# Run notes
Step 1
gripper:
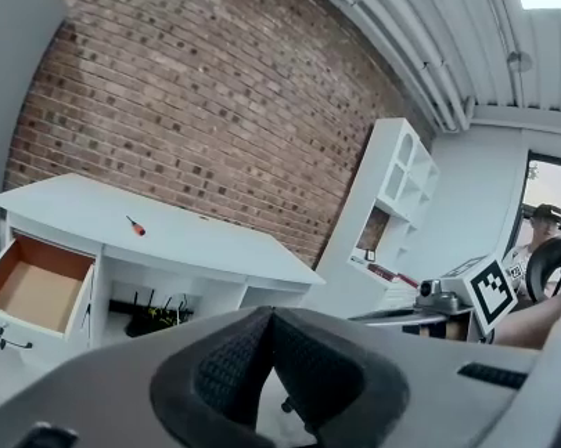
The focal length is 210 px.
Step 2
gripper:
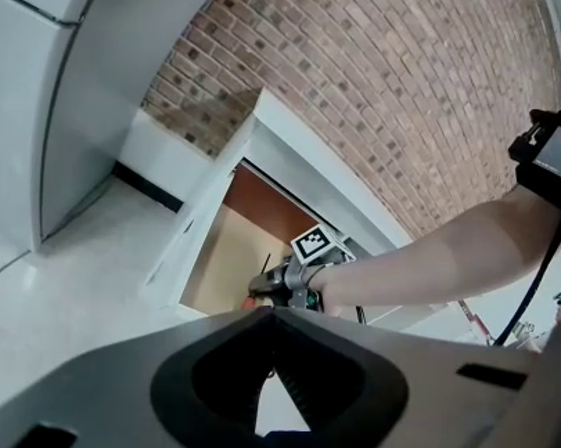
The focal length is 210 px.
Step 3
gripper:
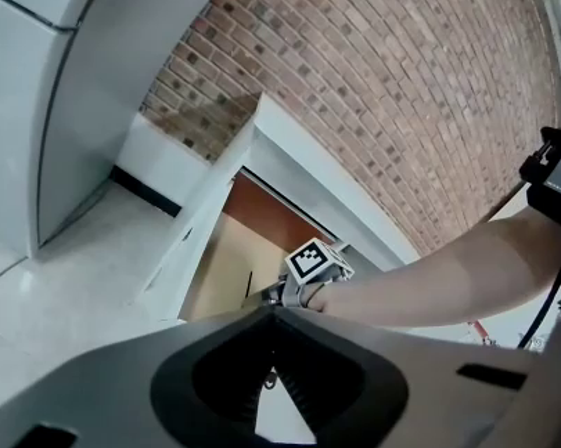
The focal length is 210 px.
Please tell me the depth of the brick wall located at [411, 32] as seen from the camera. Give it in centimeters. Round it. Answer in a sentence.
In camera coordinates, the brick wall located at [411, 32] has a depth of 59 centimetres.
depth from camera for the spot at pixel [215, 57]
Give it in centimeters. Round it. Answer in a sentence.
From where the picture was taken, the spot at pixel [215, 57] is about 63 centimetres away.
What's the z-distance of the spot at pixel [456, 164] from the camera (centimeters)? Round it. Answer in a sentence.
Looking through the camera, the spot at pixel [456, 164] is about 101 centimetres away.
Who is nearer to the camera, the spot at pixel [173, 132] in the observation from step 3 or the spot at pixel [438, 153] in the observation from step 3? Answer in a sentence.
Of the spot at pixel [173, 132] in the observation from step 3 and the spot at pixel [438, 153] in the observation from step 3, the one in front from the camera's view is the spot at pixel [173, 132] in the observation from step 3.
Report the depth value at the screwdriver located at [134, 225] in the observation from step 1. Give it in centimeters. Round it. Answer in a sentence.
The distance between the lens and the screwdriver located at [134, 225] in the observation from step 1 is 60 centimetres.
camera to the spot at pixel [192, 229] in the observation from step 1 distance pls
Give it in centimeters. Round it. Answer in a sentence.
The distance between the lens and the spot at pixel [192, 229] in the observation from step 1 is 88 centimetres.
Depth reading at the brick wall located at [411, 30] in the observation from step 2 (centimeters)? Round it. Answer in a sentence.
Measured from the camera, the brick wall located at [411, 30] in the observation from step 2 is 59 centimetres away.
